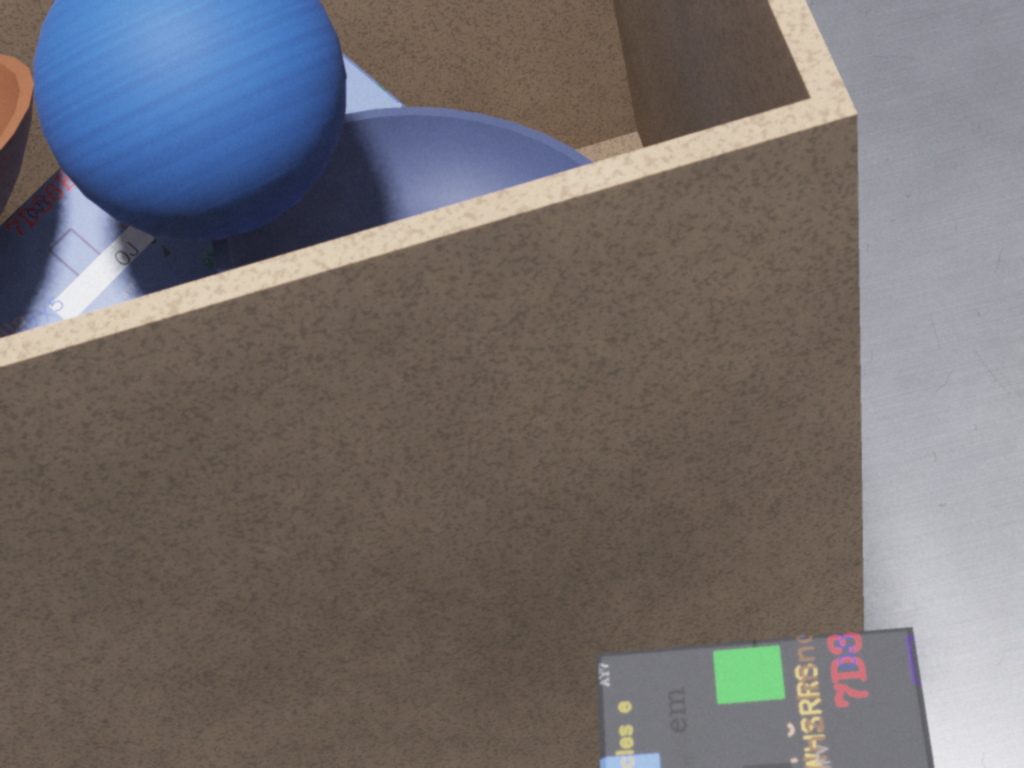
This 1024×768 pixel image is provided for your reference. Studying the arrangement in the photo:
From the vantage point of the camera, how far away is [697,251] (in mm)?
213

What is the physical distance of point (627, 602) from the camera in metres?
0.297

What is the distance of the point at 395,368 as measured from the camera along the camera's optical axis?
220 millimetres

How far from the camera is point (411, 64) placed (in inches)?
17.47

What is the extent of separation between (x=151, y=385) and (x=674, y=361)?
0.075m

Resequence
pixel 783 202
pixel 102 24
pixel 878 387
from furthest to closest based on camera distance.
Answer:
pixel 878 387 > pixel 102 24 > pixel 783 202

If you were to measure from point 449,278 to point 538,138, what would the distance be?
0.143 metres

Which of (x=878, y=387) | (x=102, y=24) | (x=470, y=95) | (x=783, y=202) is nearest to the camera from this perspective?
(x=783, y=202)

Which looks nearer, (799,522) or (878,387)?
(799,522)

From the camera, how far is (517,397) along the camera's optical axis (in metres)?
0.233

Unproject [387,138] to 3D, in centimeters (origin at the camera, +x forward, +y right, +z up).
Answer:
(34.7, -2.7, 5.3)

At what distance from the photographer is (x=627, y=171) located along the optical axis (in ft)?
0.654

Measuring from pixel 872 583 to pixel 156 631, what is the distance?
7.83 inches

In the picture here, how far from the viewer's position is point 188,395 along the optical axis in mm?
215

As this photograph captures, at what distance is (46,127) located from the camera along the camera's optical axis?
284mm

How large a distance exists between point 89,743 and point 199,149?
112 mm

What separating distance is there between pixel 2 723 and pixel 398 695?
0.073 meters

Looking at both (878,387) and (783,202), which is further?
(878,387)

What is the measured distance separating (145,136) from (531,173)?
10.0 centimetres

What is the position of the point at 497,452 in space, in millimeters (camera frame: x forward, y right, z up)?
(244, -2, -10)

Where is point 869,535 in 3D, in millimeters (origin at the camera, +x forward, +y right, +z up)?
(406, 91, -38)

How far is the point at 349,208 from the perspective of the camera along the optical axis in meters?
0.344

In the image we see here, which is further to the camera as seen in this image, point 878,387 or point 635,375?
point 878,387
